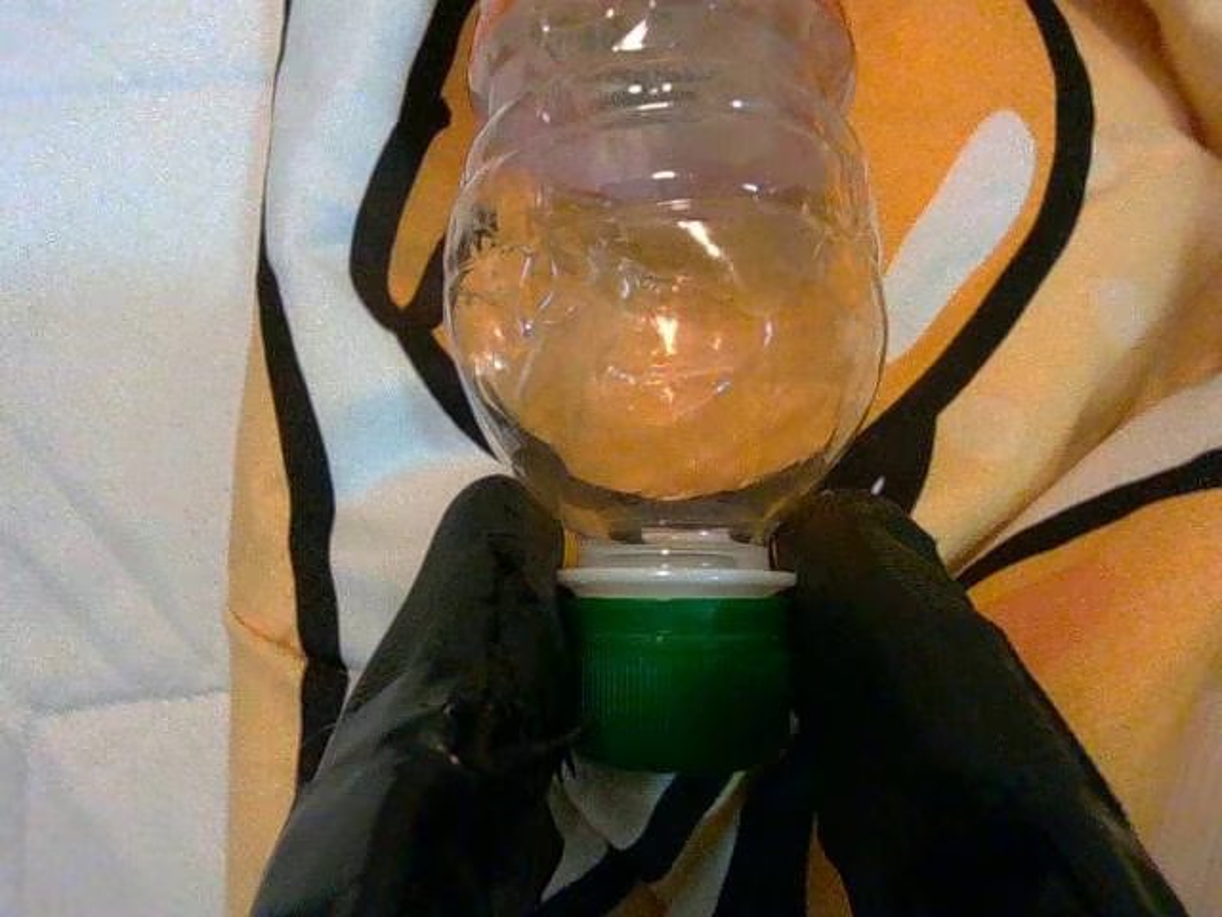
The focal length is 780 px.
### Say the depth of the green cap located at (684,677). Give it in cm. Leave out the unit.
7.7

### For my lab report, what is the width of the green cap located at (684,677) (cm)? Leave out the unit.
2.2

